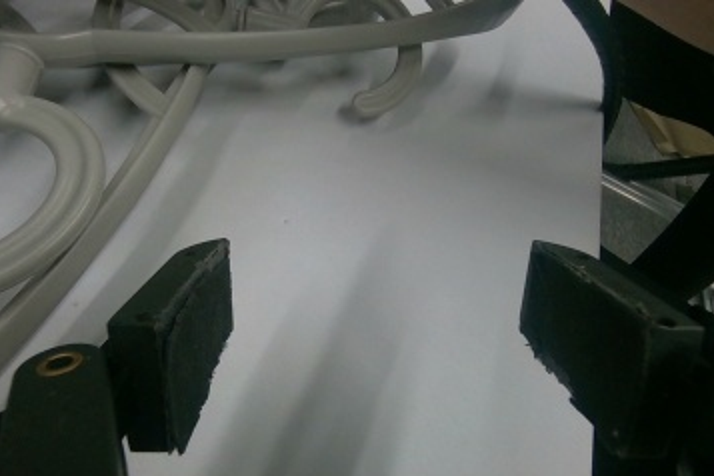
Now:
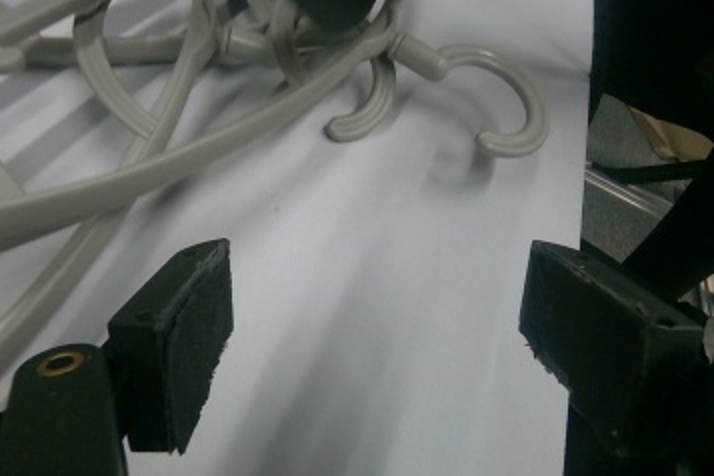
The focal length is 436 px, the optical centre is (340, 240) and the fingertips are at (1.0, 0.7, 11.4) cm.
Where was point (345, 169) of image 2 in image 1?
[361, 154]
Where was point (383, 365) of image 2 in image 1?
[392, 367]
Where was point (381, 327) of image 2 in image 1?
[390, 327]
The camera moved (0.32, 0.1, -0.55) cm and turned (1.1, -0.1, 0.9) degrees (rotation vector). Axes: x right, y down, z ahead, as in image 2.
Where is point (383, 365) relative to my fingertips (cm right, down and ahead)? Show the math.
Match in image 1: (392, 367)
Lens distortion: small, but the point shifts too little to triangulate reliably
Depth: about 15.1 cm
Right of the camera = (x - centre x) * depth / focal length = (383 - 340) * 15.1 / 436 = 1.5 cm
Down from the camera = (y - centre y) * depth / focal length = (365 - 240) * 15.1 / 436 = 4.3 cm
From the fingertips = (right, down, depth) - fingertips = (1.5, 4.3, 15.1) - (1.0, 0.7, 11.4) = (0.5, 3.6, 3.7) cm
Is that point where the fingertips would close? no
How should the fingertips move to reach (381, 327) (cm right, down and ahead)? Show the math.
Match in image 1: (390, 327)
Lens distortion: small
Without the rotation = (390, 327) rotated by (-1.1, 0.1, -0.9) degrees = (392, 335)
Shift in x = 392 - 381 = 11 px
Pixels from centre = 392 - 340 = 52 px
Depth = (focal length * move right - pixels from centre * move ahead) / shift = (436 * 0.32 - 52 * (-0.55)) / 11 = (139.52 - (-28.6)) / 11 = 168.12 / 11 = 15.3 cm
Right of the camera = (x - centre x) * depth / focal length = (381 - 340) * 15.3 / 436 = 1.4 cm
Down from the camera = (y - centre y) * depth / focal length = (327 - 240) * 15.3 / 436 = 3.1 cm
From the fingertips = (right, down, depth) - fingertips = (1.4, 3.1, 15.3) - (1.0, 0.7, 11.4) = (0.4, 2.4, 3.9) cm
Is that point where the fingertips would close? no
